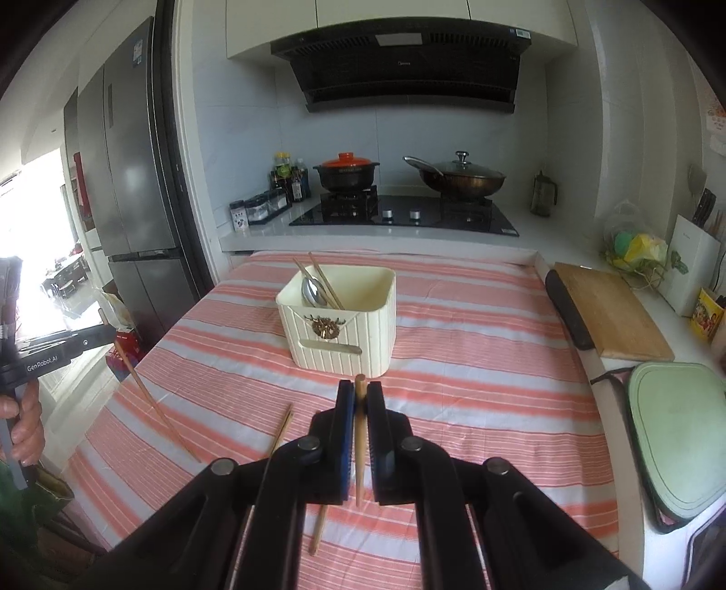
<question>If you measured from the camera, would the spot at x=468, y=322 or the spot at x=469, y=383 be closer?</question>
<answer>the spot at x=469, y=383</answer>
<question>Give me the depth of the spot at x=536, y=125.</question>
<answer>around 32.3in</answer>
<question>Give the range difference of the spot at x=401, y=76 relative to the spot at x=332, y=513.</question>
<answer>around 20.3in</answer>
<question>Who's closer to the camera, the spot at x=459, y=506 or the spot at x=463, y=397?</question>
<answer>the spot at x=459, y=506</answer>
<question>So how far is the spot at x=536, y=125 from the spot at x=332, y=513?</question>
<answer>around 56.5in</answer>
